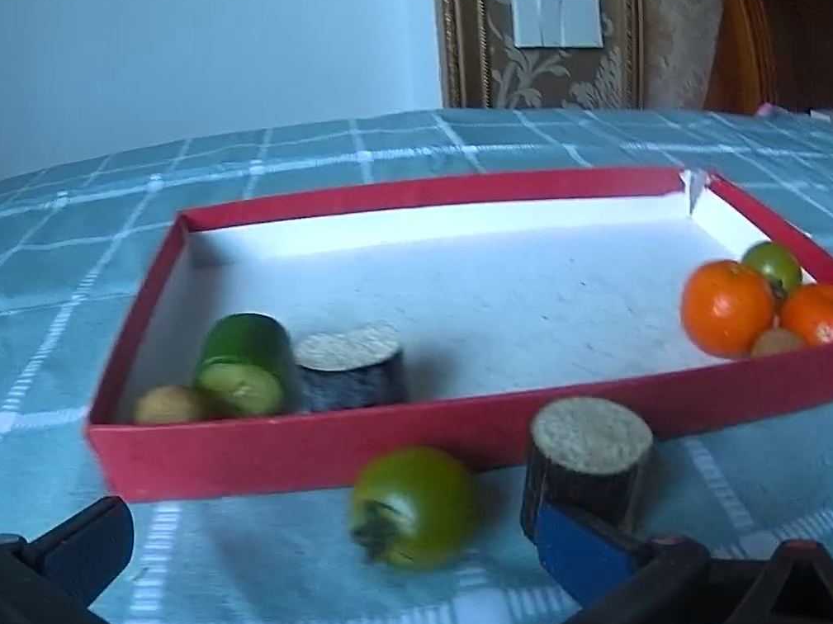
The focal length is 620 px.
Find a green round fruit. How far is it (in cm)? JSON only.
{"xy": [773, 260], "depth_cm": 23.2}
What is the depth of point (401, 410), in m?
0.169
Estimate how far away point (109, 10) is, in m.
0.715
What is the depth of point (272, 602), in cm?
15.8
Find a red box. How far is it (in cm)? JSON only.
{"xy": [585, 215], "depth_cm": 33.7}
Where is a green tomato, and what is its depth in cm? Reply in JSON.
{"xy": [411, 502], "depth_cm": 15.4}
